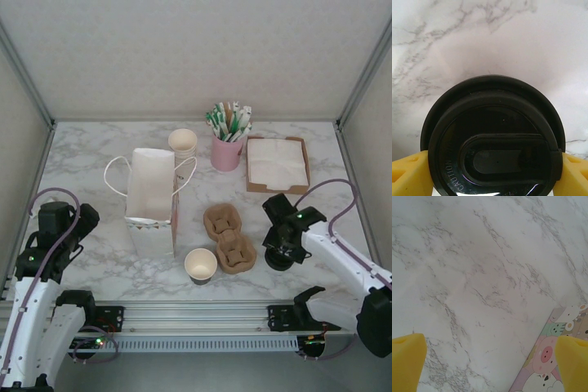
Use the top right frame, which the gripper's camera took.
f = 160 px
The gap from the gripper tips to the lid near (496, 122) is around 2.4 cm.
